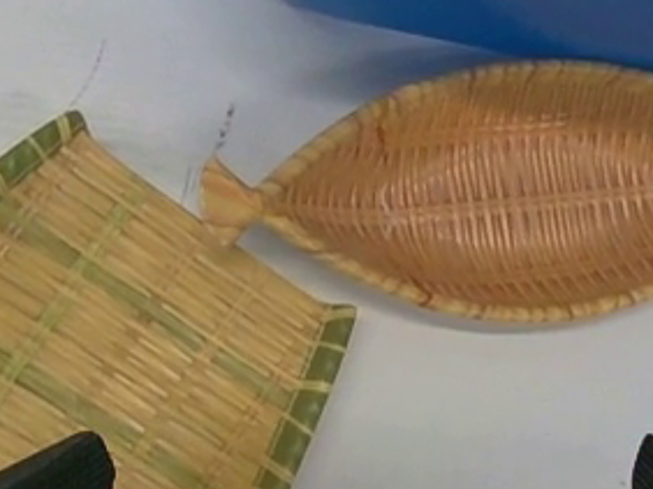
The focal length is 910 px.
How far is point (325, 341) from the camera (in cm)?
33.5
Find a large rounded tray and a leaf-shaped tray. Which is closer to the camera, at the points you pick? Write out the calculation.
Large rounded tray: pixel (10, 399), depth ≈ 31.8 cm
Leaf-shaped tray: pixel (543, 191), depth ≈ 39.2 cm
Depths: 31.8 < 39.2
Closer: large rounded tray
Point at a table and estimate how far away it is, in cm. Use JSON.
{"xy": [369, 480], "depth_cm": 36.7}
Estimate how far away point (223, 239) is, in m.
0.301
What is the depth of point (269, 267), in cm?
36.0
